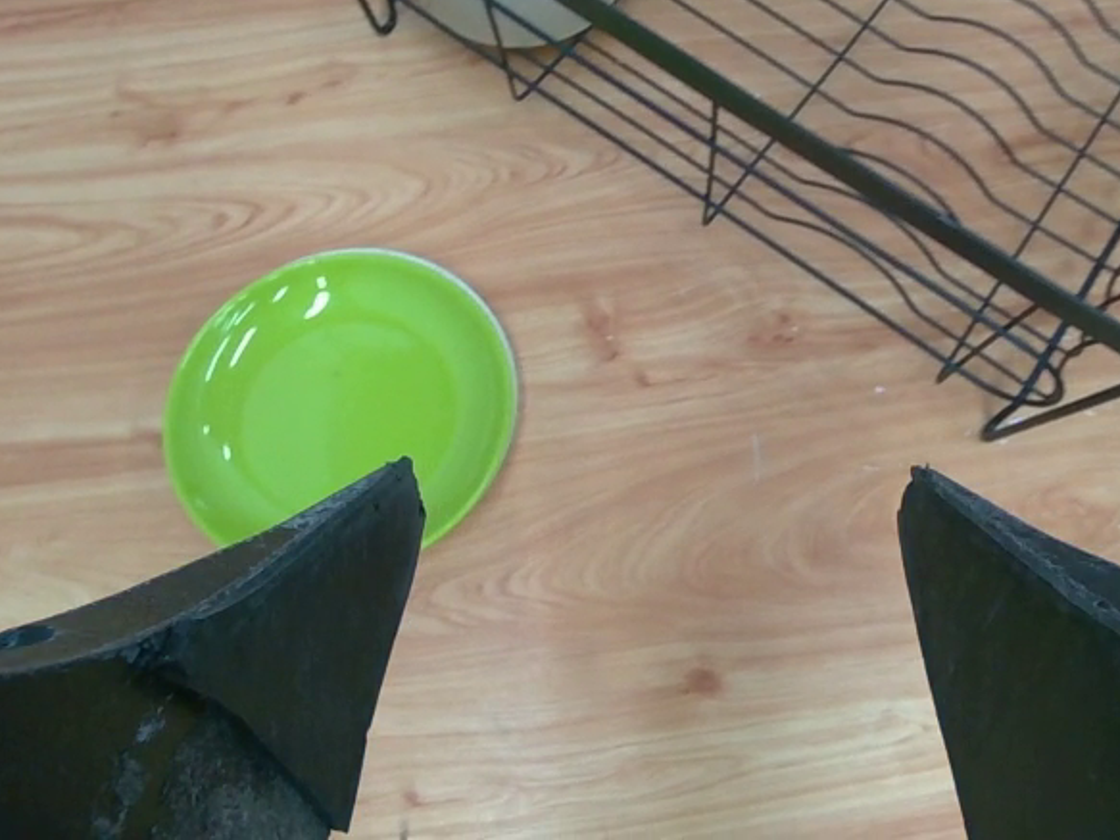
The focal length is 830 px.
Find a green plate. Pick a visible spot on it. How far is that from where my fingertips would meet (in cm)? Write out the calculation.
Where the fingertips would meet: pixel (660, 484), depth ~ 14.9 cm
Green plate: pixel (350, 364), depth ~ 39.0 cm
Forward = object depth - fingertip depth = 39.0 - 14.9 = 24.1 cm
Right of the fingertips ~ -14.8 cm
Down from the fingertips ~ -2.8 cm
Total distance = sqrt(forward**2 + right**2 + down**2) = sqrt(24.1**2 + (-14.8)**2 + (-2.8)**2) = 28.4 cm
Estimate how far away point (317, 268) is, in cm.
39.2
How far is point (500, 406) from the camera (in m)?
0.379
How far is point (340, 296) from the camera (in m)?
0.394
